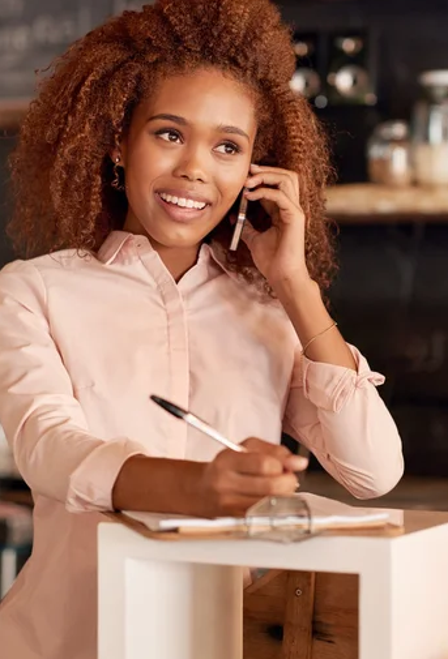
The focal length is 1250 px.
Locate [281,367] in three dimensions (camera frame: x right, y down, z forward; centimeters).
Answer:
(7, 4, 144)

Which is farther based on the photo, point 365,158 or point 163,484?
point 365,158

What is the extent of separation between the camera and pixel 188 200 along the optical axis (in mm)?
1373

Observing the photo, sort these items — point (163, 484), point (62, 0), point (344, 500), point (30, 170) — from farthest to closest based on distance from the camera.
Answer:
1. point (62, 0)
2. point (344, 500)
3. point (30, 170)
4. point (163, 484)

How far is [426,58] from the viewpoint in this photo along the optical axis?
9.69 ft

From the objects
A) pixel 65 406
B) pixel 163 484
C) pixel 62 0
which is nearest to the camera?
pixel 163 484

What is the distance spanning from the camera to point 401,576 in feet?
3.04

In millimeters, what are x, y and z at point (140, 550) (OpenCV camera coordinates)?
(-64, 169, 960)

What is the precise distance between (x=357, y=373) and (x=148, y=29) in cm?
45

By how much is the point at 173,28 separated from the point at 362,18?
67.5 inches

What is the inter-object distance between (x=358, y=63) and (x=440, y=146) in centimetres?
41

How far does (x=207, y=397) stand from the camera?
138 centimetres

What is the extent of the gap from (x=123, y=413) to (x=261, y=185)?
33 centimetres

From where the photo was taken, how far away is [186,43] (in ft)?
4.55

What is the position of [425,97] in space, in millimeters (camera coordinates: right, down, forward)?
(444, -514, 2742)

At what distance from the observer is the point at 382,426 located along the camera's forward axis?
1328 mm

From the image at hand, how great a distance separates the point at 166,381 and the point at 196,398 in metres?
0.05

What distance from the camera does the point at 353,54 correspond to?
9.70ft

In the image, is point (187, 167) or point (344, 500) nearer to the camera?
point (187, 167)

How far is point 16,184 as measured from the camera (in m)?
1.60

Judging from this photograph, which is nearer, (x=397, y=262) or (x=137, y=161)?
(x=137, y=161)

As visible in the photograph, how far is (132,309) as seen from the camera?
139cm

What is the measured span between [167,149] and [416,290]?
5.59ft
